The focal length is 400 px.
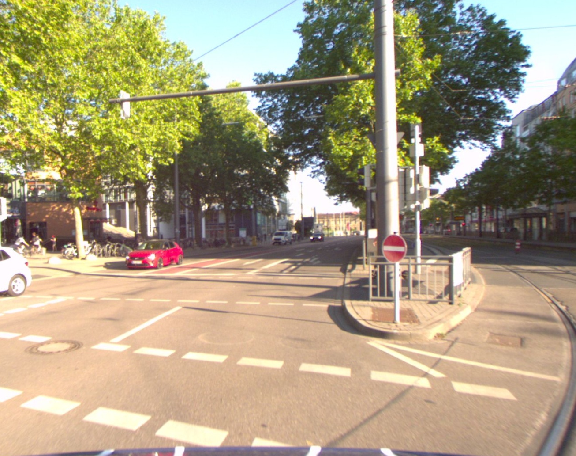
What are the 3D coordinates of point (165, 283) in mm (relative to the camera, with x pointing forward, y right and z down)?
(13699, -4451, 1960)

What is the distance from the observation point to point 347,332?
731 cm

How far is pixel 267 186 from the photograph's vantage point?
49.8 meters

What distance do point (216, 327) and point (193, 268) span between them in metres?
14.0

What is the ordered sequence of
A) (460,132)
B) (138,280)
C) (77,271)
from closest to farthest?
(138,280) < (77,271) < (460,132)

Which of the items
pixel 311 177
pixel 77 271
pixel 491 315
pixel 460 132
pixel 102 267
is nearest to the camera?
pixel 491 315

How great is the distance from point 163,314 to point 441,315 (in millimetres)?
5301

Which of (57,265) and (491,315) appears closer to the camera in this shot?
(491,315)

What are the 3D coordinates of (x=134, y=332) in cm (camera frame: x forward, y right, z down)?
(640, -266, 180)

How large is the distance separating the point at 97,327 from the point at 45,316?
6.41 ft

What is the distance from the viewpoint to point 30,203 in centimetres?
4922

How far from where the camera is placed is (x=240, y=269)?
806 inches

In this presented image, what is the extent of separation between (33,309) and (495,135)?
3718cm

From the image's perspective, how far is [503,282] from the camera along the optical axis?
52.3ft

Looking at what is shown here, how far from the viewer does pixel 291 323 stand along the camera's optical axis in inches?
314

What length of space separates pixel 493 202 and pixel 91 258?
56727mm

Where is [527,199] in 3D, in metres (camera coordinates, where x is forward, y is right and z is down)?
(49.49, 22.96, -2.74)

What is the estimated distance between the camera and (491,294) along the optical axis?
12779 millimetres

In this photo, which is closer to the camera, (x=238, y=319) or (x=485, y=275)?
(x=238, y=319)

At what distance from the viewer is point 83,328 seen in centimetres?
668

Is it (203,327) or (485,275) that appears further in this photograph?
(485,275)

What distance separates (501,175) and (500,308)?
4714cm

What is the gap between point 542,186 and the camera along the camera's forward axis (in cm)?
4129
